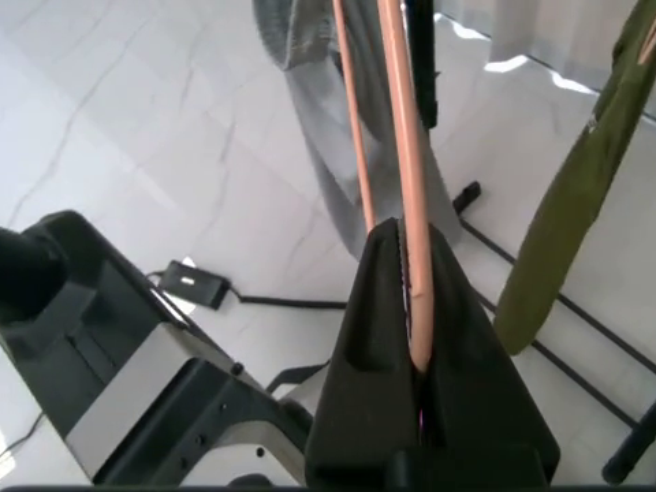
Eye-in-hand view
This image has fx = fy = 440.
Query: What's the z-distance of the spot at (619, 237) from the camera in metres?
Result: 1.16 m.
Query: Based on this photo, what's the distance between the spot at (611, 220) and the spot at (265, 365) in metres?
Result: 1.07 m.
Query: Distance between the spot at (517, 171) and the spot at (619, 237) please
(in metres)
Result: 0.35 m.
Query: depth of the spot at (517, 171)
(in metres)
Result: 1.33 m.
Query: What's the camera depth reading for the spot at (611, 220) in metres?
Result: 1.18 m.
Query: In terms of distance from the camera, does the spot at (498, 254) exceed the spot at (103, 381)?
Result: Yes.
